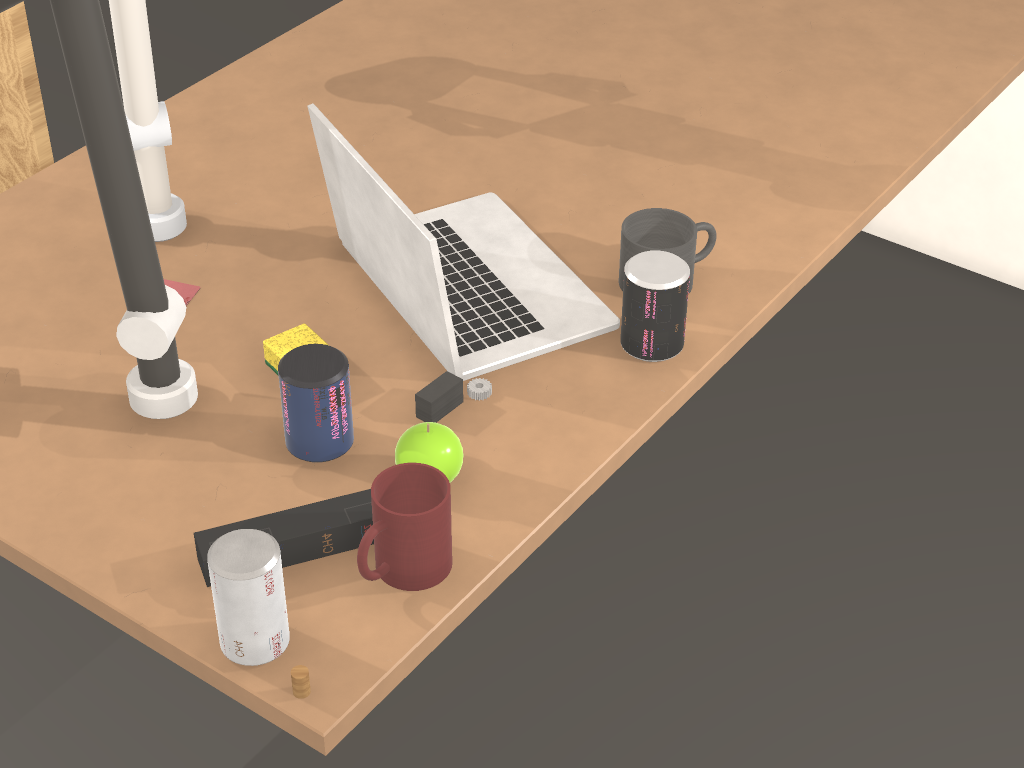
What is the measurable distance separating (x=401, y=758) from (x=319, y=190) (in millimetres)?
774

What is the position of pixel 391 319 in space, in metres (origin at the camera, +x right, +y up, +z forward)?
(-0.143, 0.077, 2.049)

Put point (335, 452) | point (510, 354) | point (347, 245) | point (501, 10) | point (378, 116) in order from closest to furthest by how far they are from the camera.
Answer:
point (335, 452), point (510, 354), point (347, 245), point (378, 116), point (501, 10)

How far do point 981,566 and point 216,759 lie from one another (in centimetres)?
117.9

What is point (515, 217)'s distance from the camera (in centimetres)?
219.9

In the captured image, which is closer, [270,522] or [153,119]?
[270,522]

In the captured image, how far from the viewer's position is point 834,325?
122.48 inches

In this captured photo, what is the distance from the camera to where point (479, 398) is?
1930 mm

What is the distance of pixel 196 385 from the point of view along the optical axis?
1923mm

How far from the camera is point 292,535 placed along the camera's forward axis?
1707mm

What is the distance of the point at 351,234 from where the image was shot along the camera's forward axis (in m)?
2.10

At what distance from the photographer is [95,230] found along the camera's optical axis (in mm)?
2193

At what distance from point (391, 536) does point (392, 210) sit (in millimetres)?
410

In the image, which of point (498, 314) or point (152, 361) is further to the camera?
point (498, 314)

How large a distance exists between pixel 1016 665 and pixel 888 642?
0.18m

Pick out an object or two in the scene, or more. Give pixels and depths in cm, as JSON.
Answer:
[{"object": "can", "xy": [654, 305], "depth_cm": 193.2}, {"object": "cylinder", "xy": [300, 681], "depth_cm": 157.9}]

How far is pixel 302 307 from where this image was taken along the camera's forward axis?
2067 mm

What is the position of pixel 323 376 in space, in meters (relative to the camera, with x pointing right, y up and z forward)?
(-0.195, 0.008, 1.788)
